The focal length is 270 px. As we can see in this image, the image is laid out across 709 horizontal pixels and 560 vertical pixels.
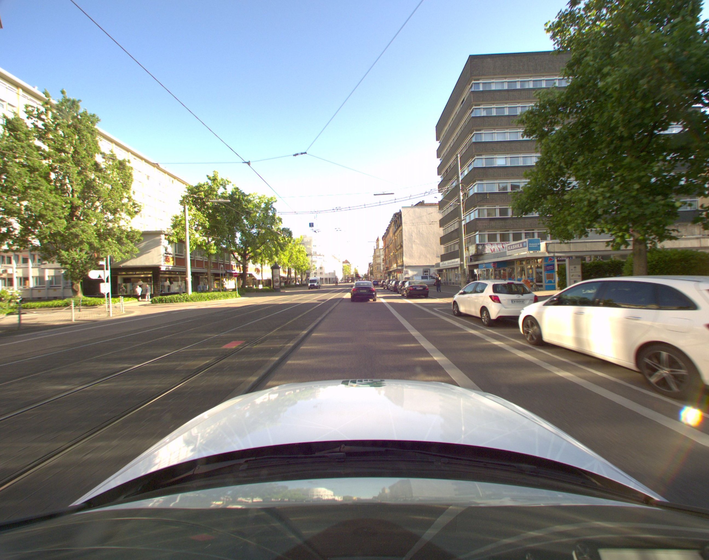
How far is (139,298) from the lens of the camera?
31648 mm

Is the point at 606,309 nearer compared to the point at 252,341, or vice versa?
the point at 606,309

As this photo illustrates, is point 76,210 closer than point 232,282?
Yes

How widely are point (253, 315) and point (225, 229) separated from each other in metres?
27.6

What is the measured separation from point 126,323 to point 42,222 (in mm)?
27143

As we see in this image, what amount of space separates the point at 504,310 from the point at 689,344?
506 cm

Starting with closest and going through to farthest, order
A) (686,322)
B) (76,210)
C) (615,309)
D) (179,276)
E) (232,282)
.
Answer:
(686,322) < (615,309) < (76,210) < (179,276) < (232,282)

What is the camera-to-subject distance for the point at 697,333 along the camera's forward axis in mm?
3115

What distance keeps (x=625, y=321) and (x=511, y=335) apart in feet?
10.1

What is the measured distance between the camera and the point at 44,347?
21.0ft

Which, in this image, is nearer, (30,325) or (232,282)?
(30,325)

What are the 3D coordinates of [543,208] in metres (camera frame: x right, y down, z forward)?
(8.67, -3.24, 12.47)

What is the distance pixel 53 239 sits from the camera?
83.7 ft

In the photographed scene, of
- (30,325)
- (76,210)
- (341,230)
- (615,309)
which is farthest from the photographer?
(76,210)

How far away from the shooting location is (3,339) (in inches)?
350

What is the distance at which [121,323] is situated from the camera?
1146 centimetres

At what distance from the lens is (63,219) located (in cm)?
2450

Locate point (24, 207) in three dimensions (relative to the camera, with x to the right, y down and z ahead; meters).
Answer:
(-29.66, -6.17, 23.49)

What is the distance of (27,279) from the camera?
4585cm

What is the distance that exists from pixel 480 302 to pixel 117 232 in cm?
3536

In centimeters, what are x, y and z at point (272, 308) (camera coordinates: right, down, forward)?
(-470, 159, 1426)

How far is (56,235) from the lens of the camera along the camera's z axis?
81.6ft

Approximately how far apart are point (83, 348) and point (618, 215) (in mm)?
14328
